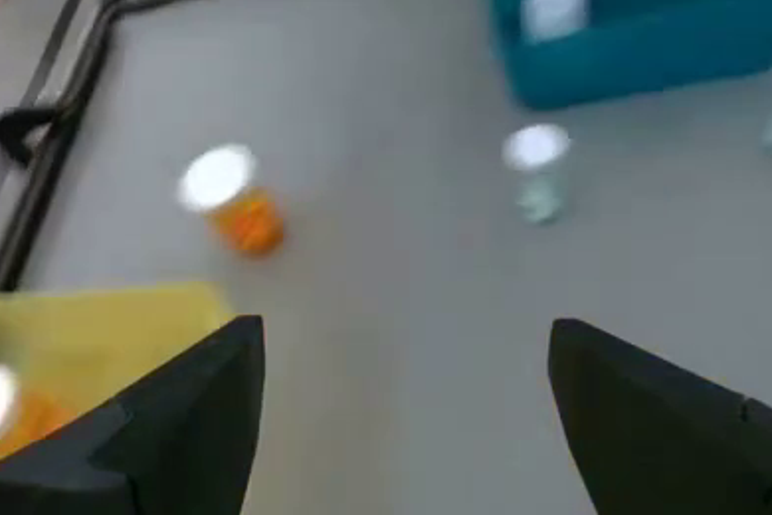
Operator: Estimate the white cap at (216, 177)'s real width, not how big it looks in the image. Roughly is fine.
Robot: The width of the white cap at (216, 177) is 5 cm.
